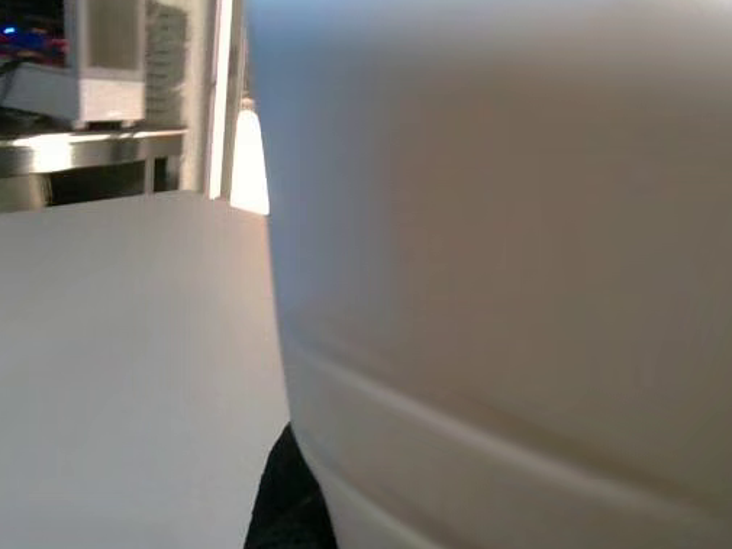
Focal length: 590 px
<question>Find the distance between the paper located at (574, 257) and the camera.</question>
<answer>The depth of the paper located at (574, 257) is 2.4 inches.</answer>
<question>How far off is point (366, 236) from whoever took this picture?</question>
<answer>From the viewpoint of this photo, point (366, 236) is 3.5 inches away.</answer>
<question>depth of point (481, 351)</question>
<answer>The z-distance from the camera to point (481, 351) is 2.6 inches.</answer>
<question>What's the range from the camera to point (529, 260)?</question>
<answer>The z-distance from the camera to point (529, 260) is 2.4 inches.</answer>
